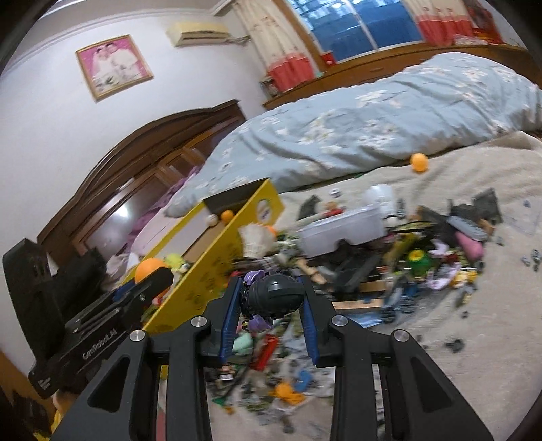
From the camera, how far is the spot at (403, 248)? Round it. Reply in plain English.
That's 22 centimetres.
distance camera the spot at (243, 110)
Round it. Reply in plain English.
The camera is 201 centimetres from the spot at (243, 110).
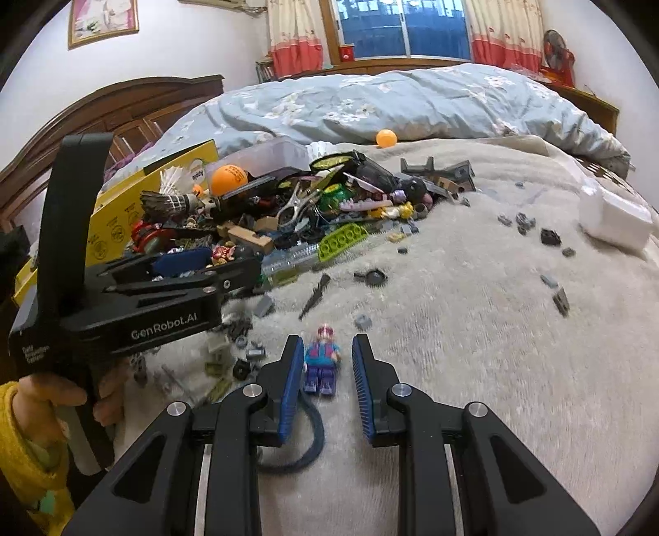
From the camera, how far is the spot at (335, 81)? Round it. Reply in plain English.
That's 57 centimetres.
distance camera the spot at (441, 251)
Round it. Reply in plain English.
The camera is 18 centimetres from the spot at (441, 251).
